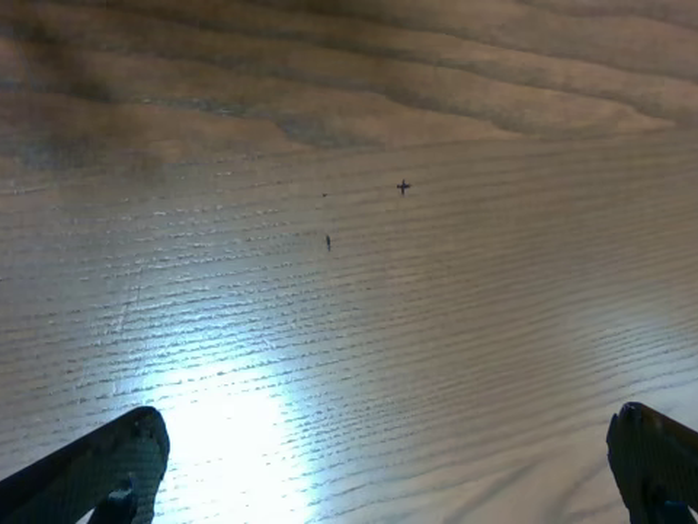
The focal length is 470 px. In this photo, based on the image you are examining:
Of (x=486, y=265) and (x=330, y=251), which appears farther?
(x=486, y=265)

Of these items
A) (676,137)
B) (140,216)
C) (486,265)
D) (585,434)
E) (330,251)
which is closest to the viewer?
(140,216)

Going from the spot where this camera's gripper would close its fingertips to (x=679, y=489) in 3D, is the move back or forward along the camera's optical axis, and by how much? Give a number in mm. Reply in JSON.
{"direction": "back", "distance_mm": 26}

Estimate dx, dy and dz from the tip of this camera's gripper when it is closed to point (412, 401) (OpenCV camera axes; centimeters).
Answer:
(2.3, 3.2, 12.6)

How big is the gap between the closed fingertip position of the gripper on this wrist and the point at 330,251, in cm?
10.4

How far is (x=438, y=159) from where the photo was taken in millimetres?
197

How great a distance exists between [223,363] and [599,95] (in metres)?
0.209

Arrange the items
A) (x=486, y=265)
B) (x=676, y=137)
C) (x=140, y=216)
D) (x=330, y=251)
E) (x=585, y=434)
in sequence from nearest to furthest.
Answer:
(x=140, y=216) < (x=330, y=251) < (x=486, y=265) < (x=676, y=137) < (x=585, y=434)

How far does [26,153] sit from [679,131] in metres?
0.293

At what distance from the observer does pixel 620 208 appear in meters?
0.238

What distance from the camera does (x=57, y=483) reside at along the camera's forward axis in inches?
2.74

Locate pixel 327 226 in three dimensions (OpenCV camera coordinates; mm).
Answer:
(-8, -14, 188)

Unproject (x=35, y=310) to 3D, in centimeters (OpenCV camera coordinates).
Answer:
(-10.2, 1.6, 16.2)

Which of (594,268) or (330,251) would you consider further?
(594,268)

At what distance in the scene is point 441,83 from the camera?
0.189 meters

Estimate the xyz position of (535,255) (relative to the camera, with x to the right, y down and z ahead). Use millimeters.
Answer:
(92, -3, 225)

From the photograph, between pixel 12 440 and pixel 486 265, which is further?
pixel 486 265

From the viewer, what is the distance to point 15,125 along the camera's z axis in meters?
0.149

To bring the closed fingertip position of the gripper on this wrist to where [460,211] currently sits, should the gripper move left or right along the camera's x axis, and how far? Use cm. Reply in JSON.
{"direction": "right", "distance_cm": 4.2}

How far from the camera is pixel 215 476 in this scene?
197 millimetres

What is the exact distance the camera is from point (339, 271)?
0.636 feet

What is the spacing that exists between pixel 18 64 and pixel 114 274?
0.222ft

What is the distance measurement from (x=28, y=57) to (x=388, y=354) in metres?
0.164

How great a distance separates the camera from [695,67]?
0.233 meters

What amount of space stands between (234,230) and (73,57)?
0.071 metres

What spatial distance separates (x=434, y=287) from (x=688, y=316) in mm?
188

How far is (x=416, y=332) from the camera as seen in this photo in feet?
0.699
